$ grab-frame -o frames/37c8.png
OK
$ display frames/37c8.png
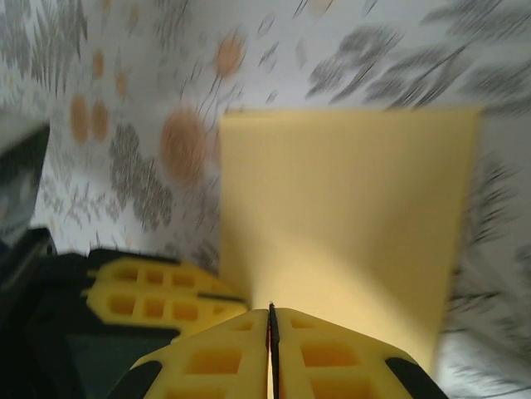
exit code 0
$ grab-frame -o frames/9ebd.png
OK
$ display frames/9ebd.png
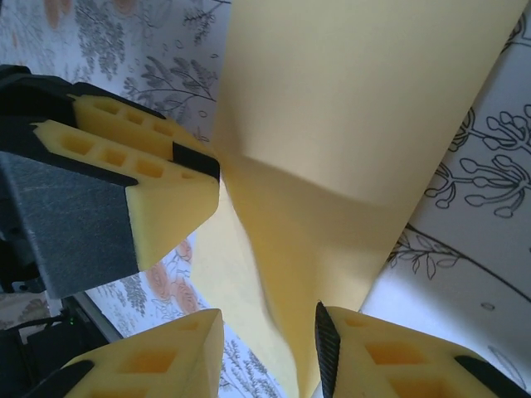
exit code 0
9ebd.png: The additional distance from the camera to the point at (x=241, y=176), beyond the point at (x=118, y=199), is 5.1 cm.
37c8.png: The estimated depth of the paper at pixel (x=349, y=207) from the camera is 10.9 cm.
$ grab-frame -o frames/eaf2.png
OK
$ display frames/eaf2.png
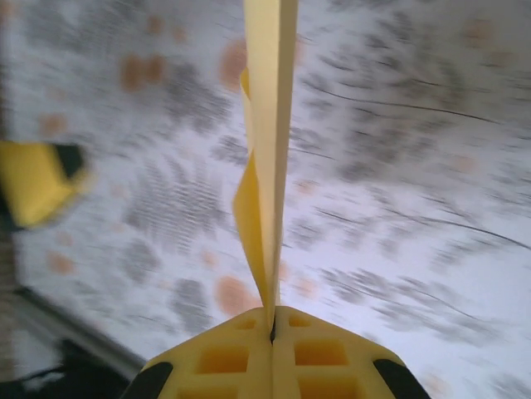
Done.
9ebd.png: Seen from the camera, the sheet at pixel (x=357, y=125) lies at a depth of 10.1 cm.
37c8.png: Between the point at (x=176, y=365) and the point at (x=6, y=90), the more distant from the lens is the point at (x=6, y=90).
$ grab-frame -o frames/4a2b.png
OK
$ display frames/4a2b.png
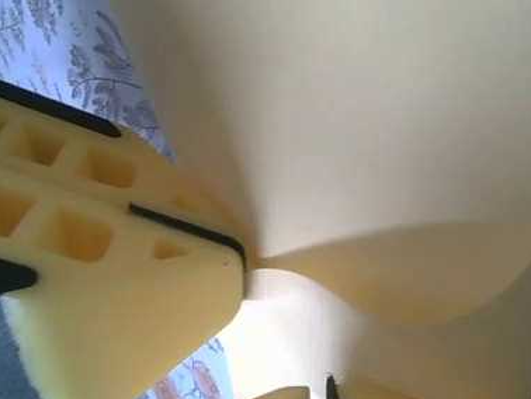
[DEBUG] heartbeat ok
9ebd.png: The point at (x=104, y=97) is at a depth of 13.8 cm.
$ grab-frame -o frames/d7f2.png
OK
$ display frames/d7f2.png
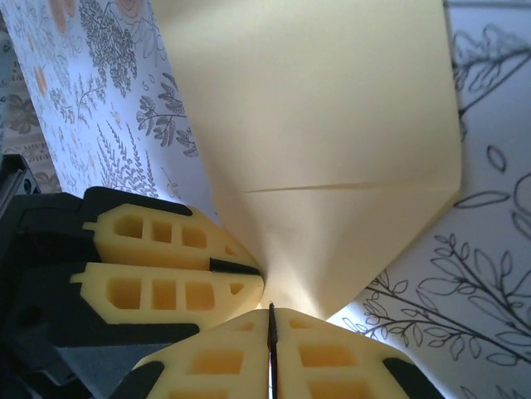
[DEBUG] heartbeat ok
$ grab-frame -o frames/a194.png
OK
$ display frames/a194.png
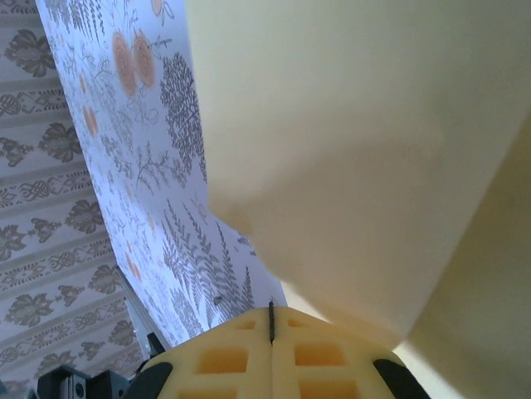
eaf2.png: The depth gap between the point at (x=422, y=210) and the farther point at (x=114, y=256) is 20.3 cm.
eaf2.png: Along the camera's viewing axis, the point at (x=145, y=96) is 32.5 cm out.
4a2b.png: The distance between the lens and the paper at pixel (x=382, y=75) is 6.9 cm.
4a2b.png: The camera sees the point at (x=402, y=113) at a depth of 6.8 cm.
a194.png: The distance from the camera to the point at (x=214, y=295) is 20.6 cm.
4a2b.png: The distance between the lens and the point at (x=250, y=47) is 9.2 cm.
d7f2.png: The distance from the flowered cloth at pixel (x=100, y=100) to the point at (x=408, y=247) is 23.2 cm.
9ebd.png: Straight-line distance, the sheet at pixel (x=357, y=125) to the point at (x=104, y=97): 10.7 cm.
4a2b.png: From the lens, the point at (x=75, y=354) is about 8.4 cm away.
